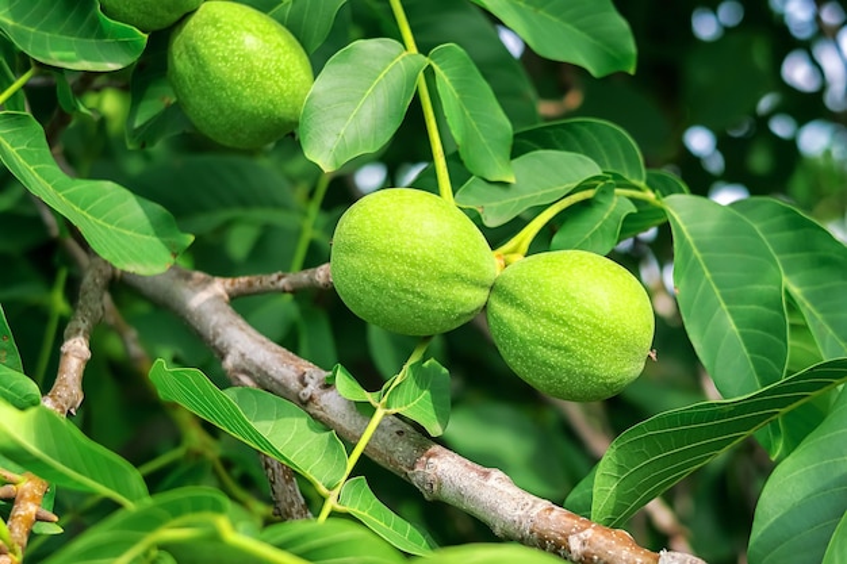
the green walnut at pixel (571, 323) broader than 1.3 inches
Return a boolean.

true

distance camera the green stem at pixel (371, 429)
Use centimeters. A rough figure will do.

45 centimeters

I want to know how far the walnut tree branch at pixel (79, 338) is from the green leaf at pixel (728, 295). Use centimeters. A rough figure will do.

21 centimeters

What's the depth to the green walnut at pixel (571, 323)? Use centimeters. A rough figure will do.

45 centimeters

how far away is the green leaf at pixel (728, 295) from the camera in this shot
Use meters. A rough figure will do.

0.49 meters

